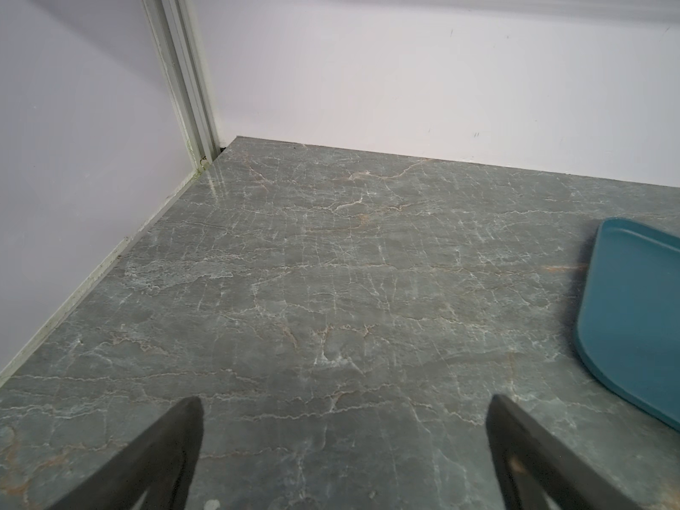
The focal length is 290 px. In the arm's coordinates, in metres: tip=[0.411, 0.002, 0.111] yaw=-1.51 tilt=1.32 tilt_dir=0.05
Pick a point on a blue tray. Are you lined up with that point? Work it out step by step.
Blue tray: pixel (658, 328)
Spot straight below the gripper: (331, 487)
Error right in the image ≈ 0.260 m
Error up in the image ≈ 0.094 m
Image right, in the arm's axes = (cos(yaw), sin(yaw)) = (cos(-1.51), sin(-1.51)) = (0.061, -0.998)
Image up, in the arm's axes = (-sin(yaw), cos(yaw)) = (0.998, 0.061)
Move = error right · image right + error up · image up = 0.260 · (0.061, -0.998) + 0.094 · (0.998, 0.061) = (0.110, -0.254) m
Goal = tip + move = (0.411, 0.002) + (0.110, -0.254) = (0.521, -0.252) m
Distance to move = √(0.110² + (-0.254)²) = 0.277 m
Lined up (within 0.02 m)? 0.277 ≥ 0.02, so no
